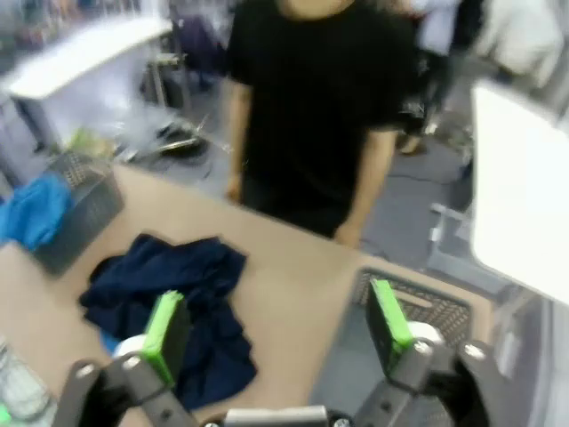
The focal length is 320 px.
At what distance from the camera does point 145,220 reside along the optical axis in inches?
28.88

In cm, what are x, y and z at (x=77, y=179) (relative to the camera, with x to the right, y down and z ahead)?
(-58.8, -12.1, 78.8)

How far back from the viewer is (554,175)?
3.050 feet

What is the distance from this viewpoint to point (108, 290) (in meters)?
0.513

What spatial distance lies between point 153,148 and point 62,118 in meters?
1.140

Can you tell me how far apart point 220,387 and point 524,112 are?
1736 mm

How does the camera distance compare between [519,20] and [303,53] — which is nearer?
[303,53]

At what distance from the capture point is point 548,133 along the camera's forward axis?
1141 millimetres

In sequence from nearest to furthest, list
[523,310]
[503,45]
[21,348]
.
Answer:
[21,348] → [523,310] → [503,45]

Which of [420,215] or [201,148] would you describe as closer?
[420,215]

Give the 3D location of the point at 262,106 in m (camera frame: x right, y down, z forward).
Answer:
(-0.047, -0.252, 0.680)

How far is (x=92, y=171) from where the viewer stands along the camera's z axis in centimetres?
75.0

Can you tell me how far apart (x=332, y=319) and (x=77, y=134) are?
7.723 feet

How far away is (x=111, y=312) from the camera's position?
504 millimetres

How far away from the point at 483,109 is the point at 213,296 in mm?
1349

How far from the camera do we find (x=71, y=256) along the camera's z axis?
0.632 metres

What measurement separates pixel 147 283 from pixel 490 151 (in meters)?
1.144

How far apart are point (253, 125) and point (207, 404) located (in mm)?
592

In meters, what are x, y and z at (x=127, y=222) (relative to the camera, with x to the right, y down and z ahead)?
(-0.381, 0.003, 0.727)

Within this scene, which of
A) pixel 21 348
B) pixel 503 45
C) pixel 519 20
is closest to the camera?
pixel 21 348

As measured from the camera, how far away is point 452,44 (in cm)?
198.9

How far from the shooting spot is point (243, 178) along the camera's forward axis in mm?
892
